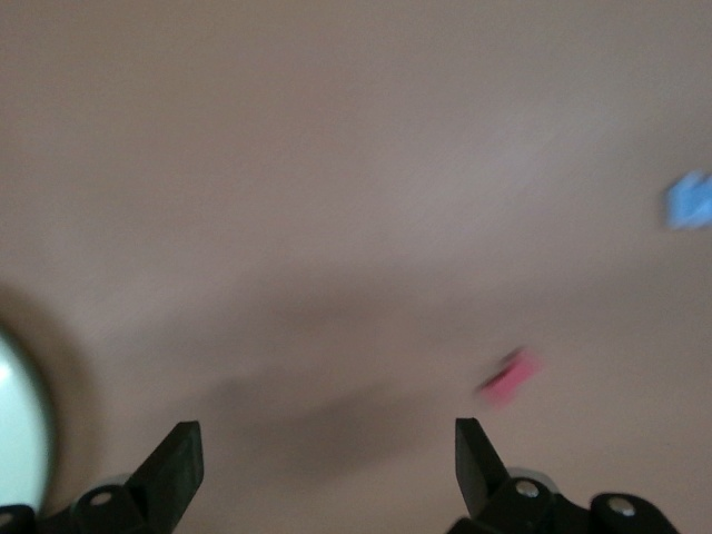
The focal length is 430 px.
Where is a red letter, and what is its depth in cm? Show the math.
Position in the image: (508, 376)
Opposite edges: (488, 401), (532, 357)
Size in pixels = sqrt((532 - 488)^2 + (401 - 357)^2) = 62 px
Actual size: about 3.6 cm
Depth = focal length * actual size / size in pixels = 430 * 3.6 / 62 = 25.0 cm
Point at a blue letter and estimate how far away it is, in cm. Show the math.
Position in the image: (690, 200)
Opposite edges: (689, 172), (689, 227)
Size in pixels = 227 - 172 = 55 px
Actual size: about 3.0 cm
Depth = focal length * actual size / size in pixels = 430 * 3.0 / 55 = 23.5 cm
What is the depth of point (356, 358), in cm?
26.0
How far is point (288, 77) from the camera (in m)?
0.251
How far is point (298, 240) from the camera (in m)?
0.257
